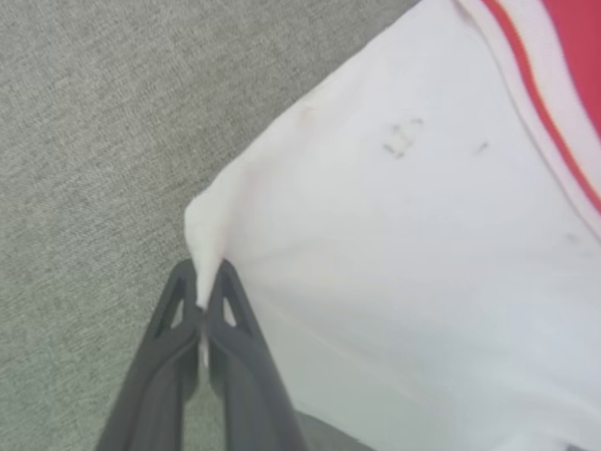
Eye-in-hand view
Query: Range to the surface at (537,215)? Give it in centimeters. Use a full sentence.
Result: Relative to the camera, the surface at (537,215) sits at a depth of 13.2 cm.
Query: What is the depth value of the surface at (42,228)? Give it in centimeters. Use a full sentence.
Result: The distance between the lens and the surface at (42,228) is 12.4 cm.
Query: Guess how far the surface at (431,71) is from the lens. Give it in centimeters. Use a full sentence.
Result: The surface at (431,71) has a depth from the camera of 13.7 cm.
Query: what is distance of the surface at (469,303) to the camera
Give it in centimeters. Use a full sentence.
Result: Relative to the camera, the surface at (469,303) sits at a depth of 12.4 cm.
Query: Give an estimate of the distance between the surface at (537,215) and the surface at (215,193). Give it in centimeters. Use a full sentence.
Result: The direct distance between the surface at (537,215) and the surface at (215,193) works out to 9.2 cm.
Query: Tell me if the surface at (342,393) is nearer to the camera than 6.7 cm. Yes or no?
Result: no
